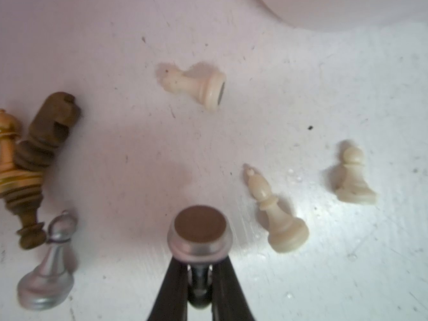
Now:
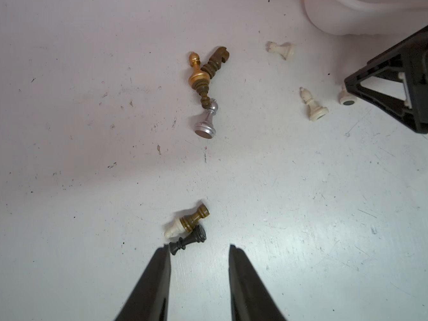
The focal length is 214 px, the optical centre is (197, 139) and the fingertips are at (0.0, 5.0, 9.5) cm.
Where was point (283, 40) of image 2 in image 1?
[198, 55]
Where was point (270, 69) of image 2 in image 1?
[176, 128]
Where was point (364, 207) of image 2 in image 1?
out of view
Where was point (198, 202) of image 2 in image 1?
out of view
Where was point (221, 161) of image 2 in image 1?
[103, 319]
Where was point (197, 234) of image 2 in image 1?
out of view
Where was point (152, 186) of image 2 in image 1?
out of view
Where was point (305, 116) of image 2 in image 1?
[260, 225]
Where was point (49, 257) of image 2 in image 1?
out of view
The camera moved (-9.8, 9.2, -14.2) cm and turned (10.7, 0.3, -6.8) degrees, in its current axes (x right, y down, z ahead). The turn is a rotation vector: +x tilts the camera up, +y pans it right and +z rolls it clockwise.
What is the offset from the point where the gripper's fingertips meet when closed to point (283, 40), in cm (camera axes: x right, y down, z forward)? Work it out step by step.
Match in image 1: (198, 55)
Lens distortion: small
Without the rotation = (198, 55) rotated by (-10.7, -0.3, 6.8) degrees = (204, 99)
Disparity in x = 204 - 283 = -79 px
Pixels from centre = 204 - 197 = 7 px
Depth = (focal length * move right - pixels from centre * move ahead) / disparity = (214 * (-9.8) - 7 * (-14.2)) / (-79) = (-2097.2 - (-99.4)) / (-79) = -1997.8 / (-79) = 25.3 cm
Right of the camera: about 10.2 cm
Down from the camera: about -11.0 cm
Offset = (right, down, depth) - fingertips = (10.2, -11.0, 25.3) - (0.0, 5.0, 9.5) = (10.2, -16.0, 15.8) cm
Would the fingertips close on that exact spot? no
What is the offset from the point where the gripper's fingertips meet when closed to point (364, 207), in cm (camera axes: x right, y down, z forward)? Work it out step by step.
Match in image 1: out of view, so can't triangulate
Depth by eye: about 23.5 cm
Right of the camera: about 18.4 cm
Down from the camera: about 7.0 cm
Offset = (right, down, depth) - fingertips = (18.4, 7.0, 23.5) - (0.0, 5.0, 9.5) = (18.4, 2.0, 14.0) cm
Would the fingertips close on that exact spot? no
